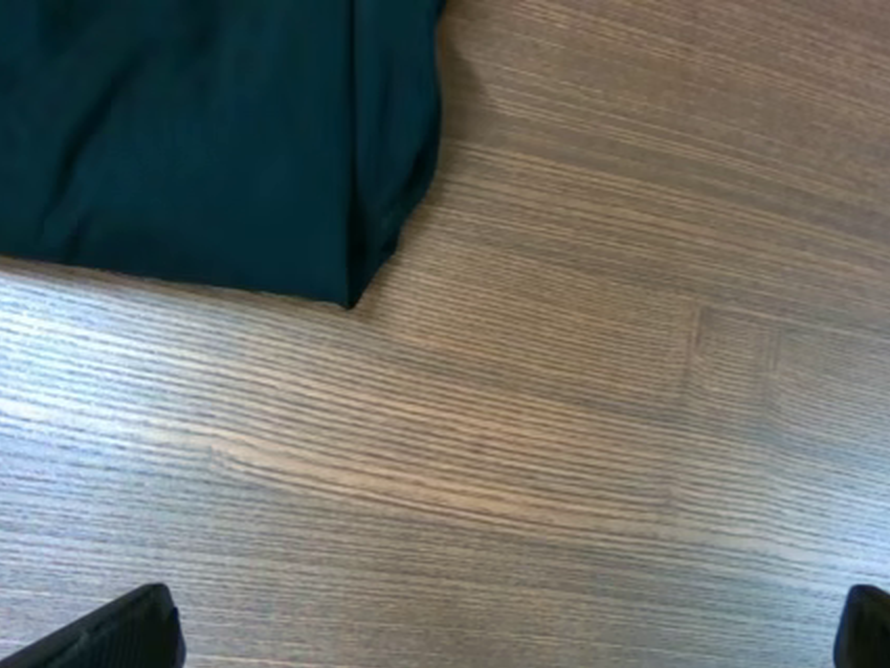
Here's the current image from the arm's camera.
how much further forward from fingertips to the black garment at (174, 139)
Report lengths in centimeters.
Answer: ~13.1 centimetres
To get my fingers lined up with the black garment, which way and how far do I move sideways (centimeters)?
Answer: Left by 9.5 centimetres
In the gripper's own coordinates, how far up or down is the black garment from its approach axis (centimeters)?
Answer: Up by 4.9 centimetres
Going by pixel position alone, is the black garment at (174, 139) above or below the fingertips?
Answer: Above
